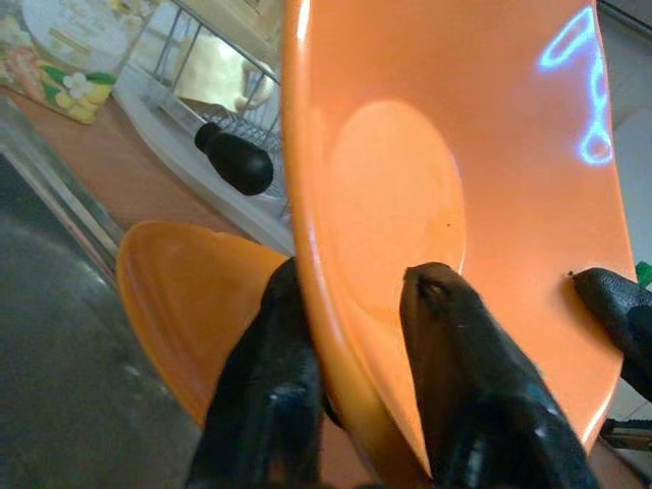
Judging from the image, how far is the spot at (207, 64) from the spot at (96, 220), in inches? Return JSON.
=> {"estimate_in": 10.3}
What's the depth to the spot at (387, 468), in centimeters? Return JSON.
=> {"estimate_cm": 6.5}
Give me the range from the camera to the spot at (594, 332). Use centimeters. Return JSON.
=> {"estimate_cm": 17.4}
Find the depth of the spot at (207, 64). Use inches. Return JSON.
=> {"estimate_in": 16.7}
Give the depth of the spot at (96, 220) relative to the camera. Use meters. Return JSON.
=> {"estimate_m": 0.230}
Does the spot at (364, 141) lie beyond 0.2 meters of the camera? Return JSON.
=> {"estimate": false}
